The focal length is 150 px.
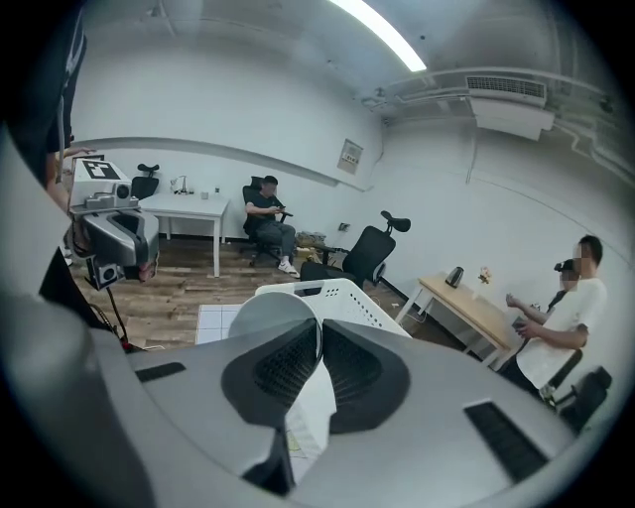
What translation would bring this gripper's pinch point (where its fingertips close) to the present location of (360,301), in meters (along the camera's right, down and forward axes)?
(0.108, 0.081, 0.259)

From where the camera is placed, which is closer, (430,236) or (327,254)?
(327,254)

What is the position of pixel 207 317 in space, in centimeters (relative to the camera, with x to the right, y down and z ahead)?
(-34.5, 21.0, 36.8)

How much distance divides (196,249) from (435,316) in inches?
147.94

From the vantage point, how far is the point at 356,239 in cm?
336.3

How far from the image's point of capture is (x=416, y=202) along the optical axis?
2.197 m

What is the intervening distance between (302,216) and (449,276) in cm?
248.3

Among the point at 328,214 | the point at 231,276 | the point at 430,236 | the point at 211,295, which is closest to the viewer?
the point at 211,295

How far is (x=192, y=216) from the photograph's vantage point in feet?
3.804

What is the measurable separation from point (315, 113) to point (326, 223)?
2.054 metres

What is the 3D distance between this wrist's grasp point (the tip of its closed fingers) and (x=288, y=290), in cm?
22.3

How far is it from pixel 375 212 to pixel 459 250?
1710mm

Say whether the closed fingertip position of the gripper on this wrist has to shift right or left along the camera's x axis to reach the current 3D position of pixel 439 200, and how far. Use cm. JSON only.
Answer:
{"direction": "right", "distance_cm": 179.4}

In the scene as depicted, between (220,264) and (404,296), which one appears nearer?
(220,264)

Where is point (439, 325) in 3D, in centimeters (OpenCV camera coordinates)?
(178.6, 116.6, 177.1)

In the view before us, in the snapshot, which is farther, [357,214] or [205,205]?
[357,214]

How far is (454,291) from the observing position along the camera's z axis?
1.221 m

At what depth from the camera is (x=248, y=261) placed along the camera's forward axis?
207.9cm

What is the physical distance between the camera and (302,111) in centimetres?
182.5

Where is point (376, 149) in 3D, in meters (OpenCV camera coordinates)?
(1.188, -2.146, 2.757)

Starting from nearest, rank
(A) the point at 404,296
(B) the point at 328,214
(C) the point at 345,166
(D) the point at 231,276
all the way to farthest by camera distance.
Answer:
(D) the point at 231,276
(A) the point at 404,296
(C) the point at 345,166
(B) the point at 328,214

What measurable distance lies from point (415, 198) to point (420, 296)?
1609 mm

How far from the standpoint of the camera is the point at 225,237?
90.21 inches

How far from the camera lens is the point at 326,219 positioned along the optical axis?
3.083 metres

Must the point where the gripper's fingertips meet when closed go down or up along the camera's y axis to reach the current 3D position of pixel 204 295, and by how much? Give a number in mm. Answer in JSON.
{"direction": "down", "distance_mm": 417}

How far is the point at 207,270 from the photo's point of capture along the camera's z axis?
1.592 m

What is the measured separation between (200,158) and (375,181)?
3169mm
